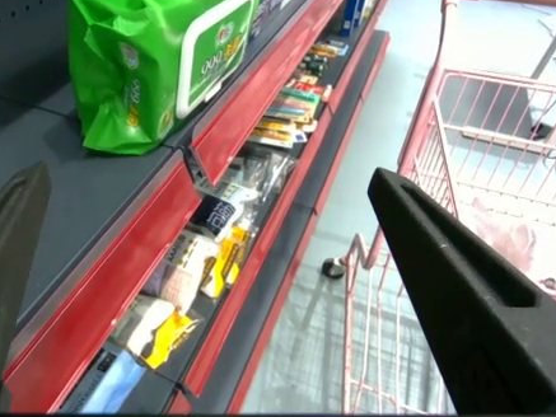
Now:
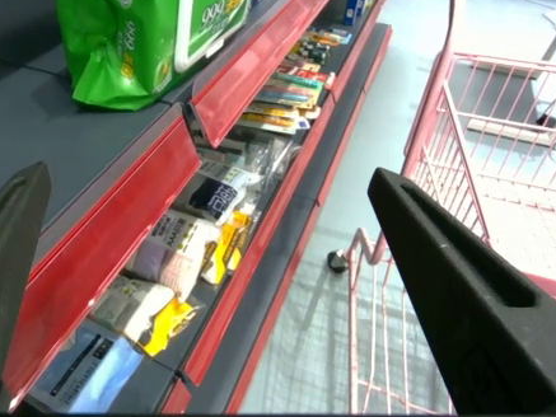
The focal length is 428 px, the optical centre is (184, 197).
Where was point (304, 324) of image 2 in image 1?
[302, 325]
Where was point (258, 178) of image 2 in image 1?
[256, 194]
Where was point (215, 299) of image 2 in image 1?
[214, 312]
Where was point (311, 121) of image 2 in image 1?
[307, 134]
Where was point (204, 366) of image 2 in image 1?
[204, 375]
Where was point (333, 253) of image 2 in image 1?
[330, 261]
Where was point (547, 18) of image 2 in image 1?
[543, 24]
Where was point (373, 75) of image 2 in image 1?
[370, 82]
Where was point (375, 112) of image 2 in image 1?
[373, 119]
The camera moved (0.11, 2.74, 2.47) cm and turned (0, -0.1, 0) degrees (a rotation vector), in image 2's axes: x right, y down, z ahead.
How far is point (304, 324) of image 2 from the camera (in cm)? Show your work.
In image 1: (302, 325)
Lens distortion: small
Without the rotation = (302, 325) rotated by (0, 0.1, 0) degrees = (303, 325)
Disparity in x = 303 − 304 = -1 px, too small to triangulate
Depth by eye ≈ 116.9 cm
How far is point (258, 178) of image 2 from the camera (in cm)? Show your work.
In image 1: (256, 194)
Lens distortion: small
Without the rotation = (256, 194) rotated by (0, 0.1, 0) degrees = (257, 194)
Disparity in y = 194 − 178 = 16 px
Pixels from centre = 194 − 197 = -3 px
Depth = (focal length × move down − pixels from centre × move ahead) / disparity = (428 × 2.74 − (-3) × 2.47) / 16 = (1172.72 − (-7.41)) / 16 = 1180.13 / 16 = 73.8 cm
